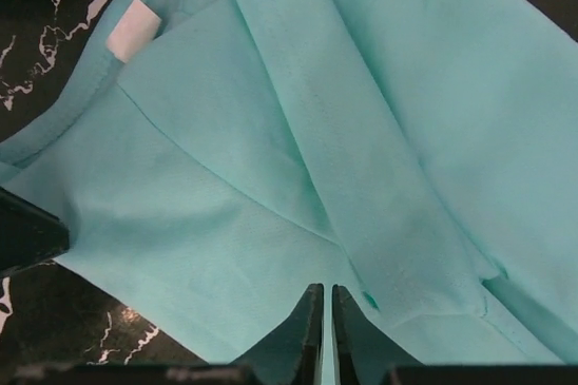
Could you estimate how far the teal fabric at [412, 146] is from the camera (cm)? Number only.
18.0
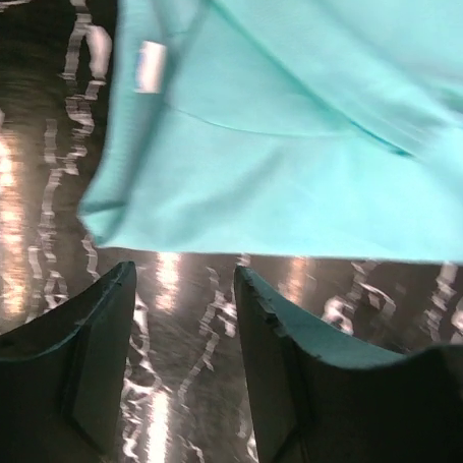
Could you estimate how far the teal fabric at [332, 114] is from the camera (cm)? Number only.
24.0
